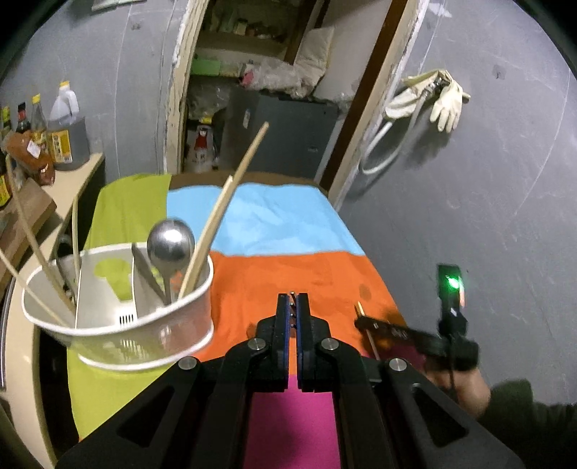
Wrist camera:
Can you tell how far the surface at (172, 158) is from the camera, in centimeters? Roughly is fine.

about 59 cm

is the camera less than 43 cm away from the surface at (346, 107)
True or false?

false

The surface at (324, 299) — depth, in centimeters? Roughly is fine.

about 32 cm

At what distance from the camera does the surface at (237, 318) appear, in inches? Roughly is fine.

about 10 in

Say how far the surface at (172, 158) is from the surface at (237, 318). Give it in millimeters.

about 571 mm

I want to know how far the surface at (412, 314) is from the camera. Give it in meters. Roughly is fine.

about 0.81 m

